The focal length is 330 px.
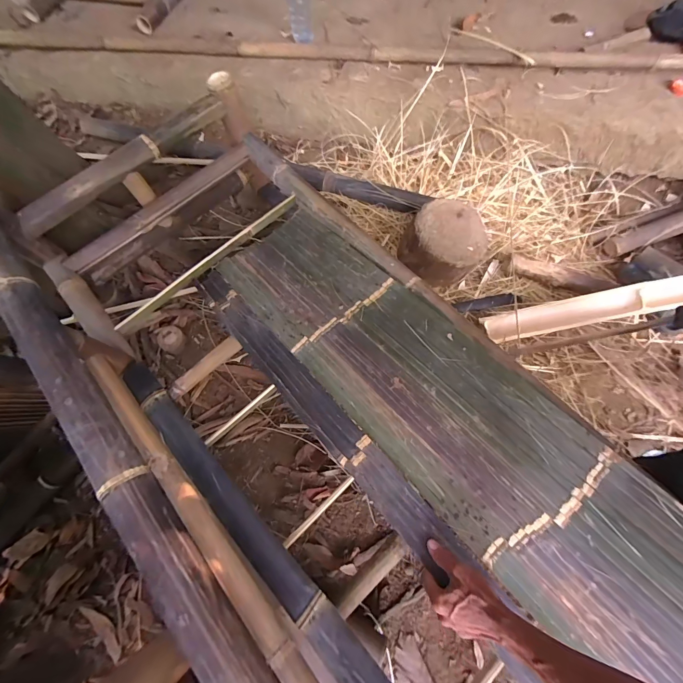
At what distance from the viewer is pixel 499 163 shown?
1.244 m

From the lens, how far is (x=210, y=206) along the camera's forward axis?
3.700 ft

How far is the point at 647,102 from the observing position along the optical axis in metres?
1.175

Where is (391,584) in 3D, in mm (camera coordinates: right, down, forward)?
(134, 647, 883)

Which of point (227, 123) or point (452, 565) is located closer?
point (452, 565)

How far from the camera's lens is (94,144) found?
1.416 m

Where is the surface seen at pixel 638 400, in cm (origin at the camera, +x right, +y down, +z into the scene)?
(90.0, 17.7, 100.2)

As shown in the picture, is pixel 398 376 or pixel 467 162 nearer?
pixel 398 376

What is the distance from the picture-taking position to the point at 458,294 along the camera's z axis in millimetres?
1179

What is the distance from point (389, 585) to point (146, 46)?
213.1cm

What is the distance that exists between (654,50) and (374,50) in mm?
996

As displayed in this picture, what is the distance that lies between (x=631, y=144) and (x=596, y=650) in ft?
4.929

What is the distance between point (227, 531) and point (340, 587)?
1.466ft

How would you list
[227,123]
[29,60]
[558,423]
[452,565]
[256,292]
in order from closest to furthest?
[452,565], [558,423], [256,292], [227,123], [29,60]

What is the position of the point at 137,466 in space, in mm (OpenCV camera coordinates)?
(-297, 182, 481)

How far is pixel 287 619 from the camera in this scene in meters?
0.533

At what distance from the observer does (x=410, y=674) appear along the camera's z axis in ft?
2.727

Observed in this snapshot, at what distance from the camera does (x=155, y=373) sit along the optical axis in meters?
1.107

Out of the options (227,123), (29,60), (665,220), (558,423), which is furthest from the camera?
(29,60)

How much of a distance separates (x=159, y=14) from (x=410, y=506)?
2069mm

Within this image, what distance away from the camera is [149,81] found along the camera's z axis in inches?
53.94

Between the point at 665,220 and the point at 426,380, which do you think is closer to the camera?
the point at 426,380

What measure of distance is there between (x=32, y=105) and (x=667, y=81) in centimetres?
257.4
